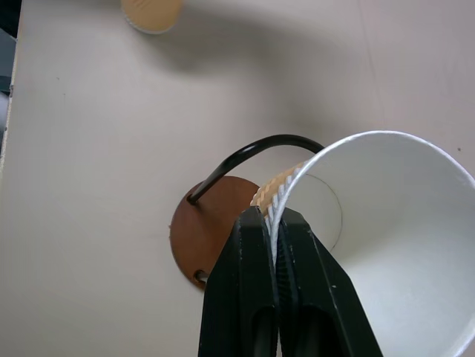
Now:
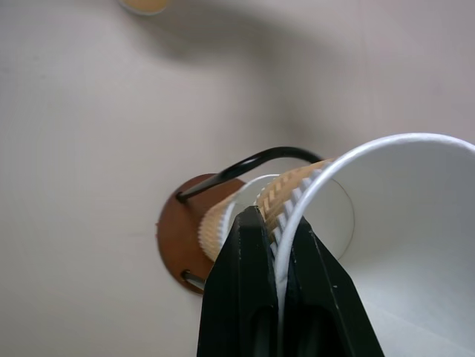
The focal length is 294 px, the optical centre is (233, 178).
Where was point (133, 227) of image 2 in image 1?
[148, 229]
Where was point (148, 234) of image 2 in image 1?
[162, 236]
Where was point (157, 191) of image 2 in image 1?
[170, 195]
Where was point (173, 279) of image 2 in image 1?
[187, 279]
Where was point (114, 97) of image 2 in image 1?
[127, 108]
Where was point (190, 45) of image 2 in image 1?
[197, 58]
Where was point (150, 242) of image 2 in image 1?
[164, 243]
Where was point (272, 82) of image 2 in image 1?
[279, 87]
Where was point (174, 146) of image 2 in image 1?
[185, 151]
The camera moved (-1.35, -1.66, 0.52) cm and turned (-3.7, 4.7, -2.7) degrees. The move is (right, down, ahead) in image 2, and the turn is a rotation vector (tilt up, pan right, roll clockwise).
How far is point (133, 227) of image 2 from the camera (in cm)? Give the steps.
Match in image 1: (148, 229)
Lens distortion: small
With the camera's turn undone = (148, 229) rotated by (3.7, -4.7, 2.7) degrees = (120, 206)
Shift in y = 206 − 227 = -21 px
Pixels from centre = 206 − 178 = 28 px
Depth = (focal length × move down − pixels from centre × move ahead) ÷ shift = (294 × (-1.66) − 28 × 0.52) ÷ (-21) = (-488.04 − 14.56) ÷ (-21) = -502.6 ÷ (-21) = 23.9 cm
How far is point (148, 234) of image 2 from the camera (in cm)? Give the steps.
Match in image 1: (162, 236)
Lens distortion: small
With the camera's turn undone = (162, 236) rotated by (3.7, -4.7, 2.7) degrees = (135, 214)
Shift in y = 214 − 234 = -20 px
Pixels from centre = 214 − 178 = 36 px
Depth = (focal length × move down − pixels from centre × move ahead) ÷ shift = (294 × (-1.66) − 36 × 0.52) ÷ (-20) = (-488.04 − 18.72) ÷ (-20) = -506.76 ÷ (-20) = 25.3 cm
